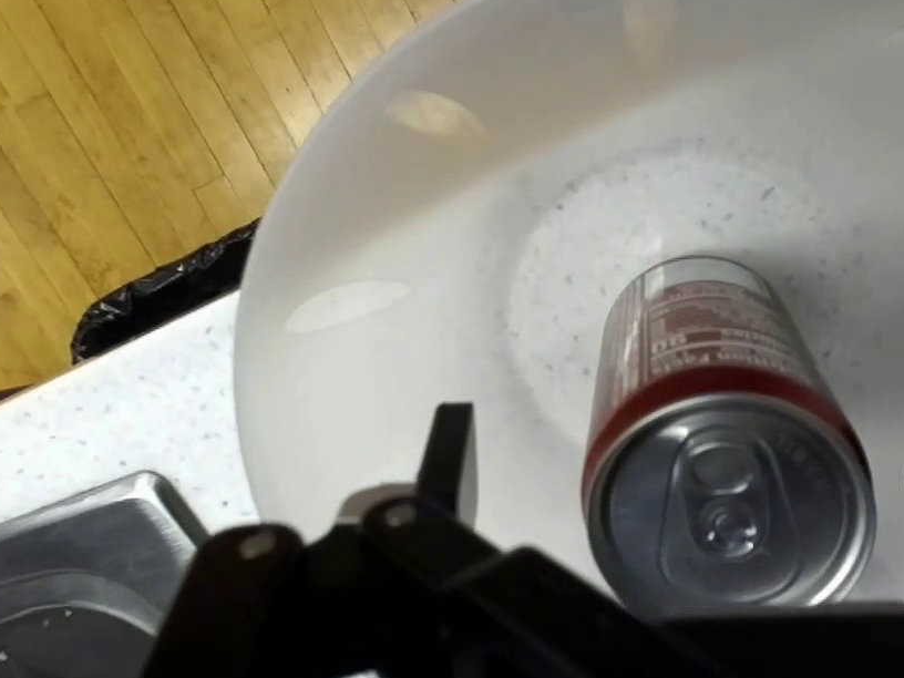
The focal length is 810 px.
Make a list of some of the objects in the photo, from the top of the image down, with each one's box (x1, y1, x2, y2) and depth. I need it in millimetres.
1. black trash bag: [71, 220, 258, 363]; 703 mm
2. red soda can: [582, 256, 875, 617]; 150 mm

